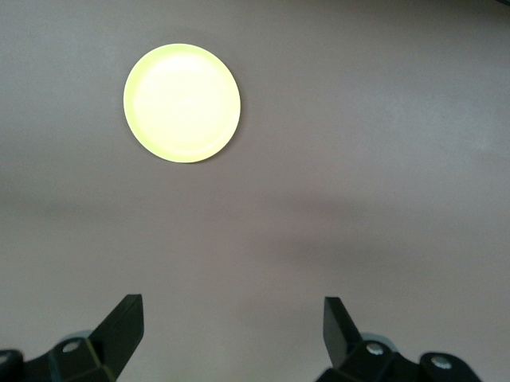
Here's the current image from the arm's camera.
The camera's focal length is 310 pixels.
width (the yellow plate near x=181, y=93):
184 millimeters.
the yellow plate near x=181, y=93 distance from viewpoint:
502 millimeters.
